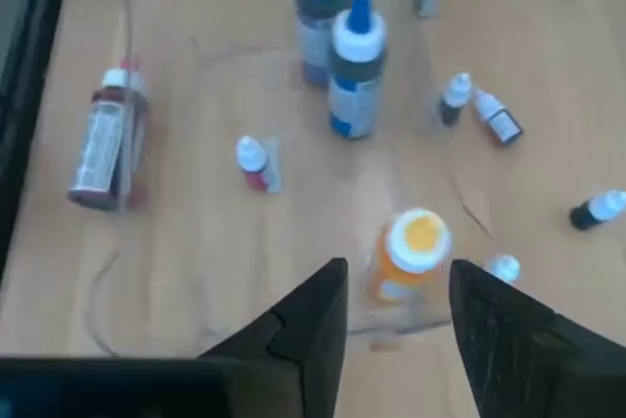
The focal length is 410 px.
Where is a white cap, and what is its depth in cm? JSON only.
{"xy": [419, 239], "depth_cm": 17.9}
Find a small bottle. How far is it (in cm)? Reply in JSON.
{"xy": [604, 208], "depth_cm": 26.6}
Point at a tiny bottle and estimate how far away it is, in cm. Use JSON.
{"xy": [458, 88], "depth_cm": 28.5}
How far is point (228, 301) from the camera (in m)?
0.267
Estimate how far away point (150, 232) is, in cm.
27.9
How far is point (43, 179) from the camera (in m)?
0.289
